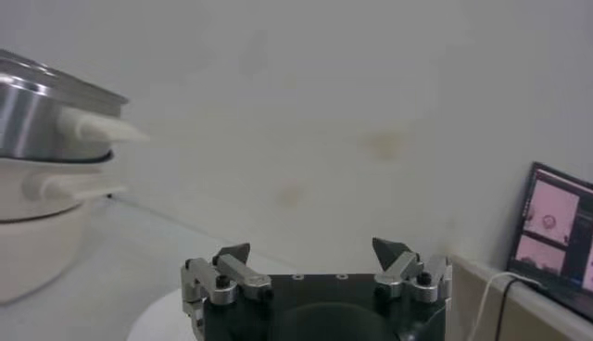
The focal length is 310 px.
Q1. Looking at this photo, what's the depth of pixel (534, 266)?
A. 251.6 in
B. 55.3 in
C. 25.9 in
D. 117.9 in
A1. C. 25.9 in

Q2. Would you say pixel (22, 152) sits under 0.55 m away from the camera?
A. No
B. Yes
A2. B. Yes

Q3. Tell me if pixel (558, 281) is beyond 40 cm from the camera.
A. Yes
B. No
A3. A. Yes

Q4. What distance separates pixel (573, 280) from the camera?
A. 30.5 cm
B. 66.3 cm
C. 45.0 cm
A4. B. 66.3 cm

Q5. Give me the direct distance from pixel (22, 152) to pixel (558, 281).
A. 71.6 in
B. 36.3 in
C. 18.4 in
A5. B. 36.3 in

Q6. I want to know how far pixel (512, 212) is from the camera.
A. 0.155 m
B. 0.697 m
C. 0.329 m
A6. B. 0.697 m

